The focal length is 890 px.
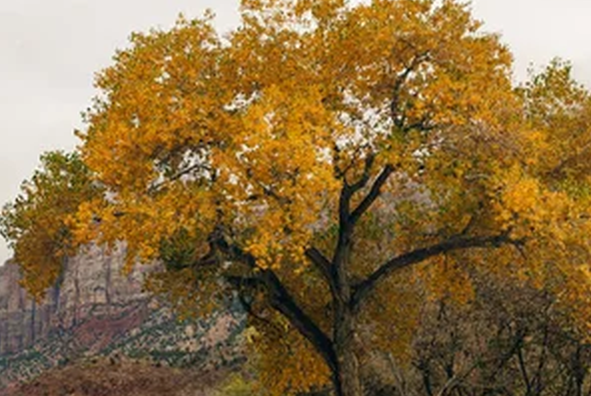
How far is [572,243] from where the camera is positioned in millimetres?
23208

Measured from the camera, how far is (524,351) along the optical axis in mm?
33424

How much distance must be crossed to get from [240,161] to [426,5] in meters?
6.59

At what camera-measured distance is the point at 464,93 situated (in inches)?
921

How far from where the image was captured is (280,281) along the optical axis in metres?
27.8

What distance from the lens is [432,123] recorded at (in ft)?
80.4

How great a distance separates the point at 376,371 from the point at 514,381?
21.6 ft

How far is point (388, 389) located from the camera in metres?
32.6

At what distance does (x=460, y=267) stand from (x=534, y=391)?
35.2ft

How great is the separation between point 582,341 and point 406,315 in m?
5.44

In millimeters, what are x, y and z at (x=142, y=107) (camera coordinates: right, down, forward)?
(-3905, -2318, 22605)

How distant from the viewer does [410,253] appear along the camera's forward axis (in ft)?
84.4

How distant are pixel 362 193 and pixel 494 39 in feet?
22.3

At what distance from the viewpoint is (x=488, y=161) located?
23606 millimetres

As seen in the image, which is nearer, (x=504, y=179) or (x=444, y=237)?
(x=504, y=179)

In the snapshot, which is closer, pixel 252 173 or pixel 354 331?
pixel 252 173

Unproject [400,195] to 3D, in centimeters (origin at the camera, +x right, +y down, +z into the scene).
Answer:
(315, -7, 2742)

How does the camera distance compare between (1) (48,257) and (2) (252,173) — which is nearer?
(2) (252,173)

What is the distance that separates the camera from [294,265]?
27.6 m

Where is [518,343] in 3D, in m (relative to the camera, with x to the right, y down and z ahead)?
(7.33, 4.81, 29.87)

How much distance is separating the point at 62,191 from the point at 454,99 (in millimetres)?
11154
